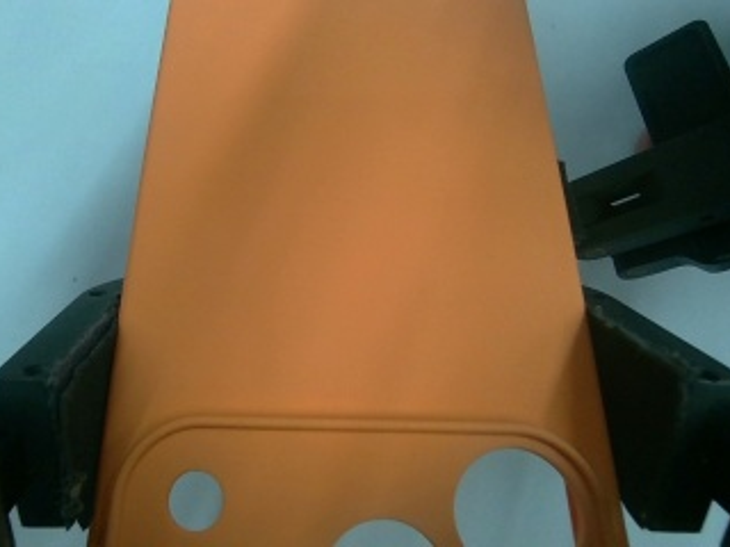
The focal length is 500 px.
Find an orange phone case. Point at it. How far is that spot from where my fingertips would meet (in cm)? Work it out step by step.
Where the fingertips would meet: at (336, 306), depth ≈ 11.4 cm
Orange phone case: at (352, 349), depth ≈ 7.1 cm
Forward = object depth − fingertip depth = 7.1 − 11.4 = -4.3 cm
Right of the fingertips ≈ -0.1 cm
Down from the fingertips ≈ 0.3 cm
Distance = √(forward² + right² + down²) = √((-4.3)² + (-0.1)² + 0.3²) = 4.3 cm
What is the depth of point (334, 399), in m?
0.068
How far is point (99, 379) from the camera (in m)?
0.067
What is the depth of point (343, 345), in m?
0.071
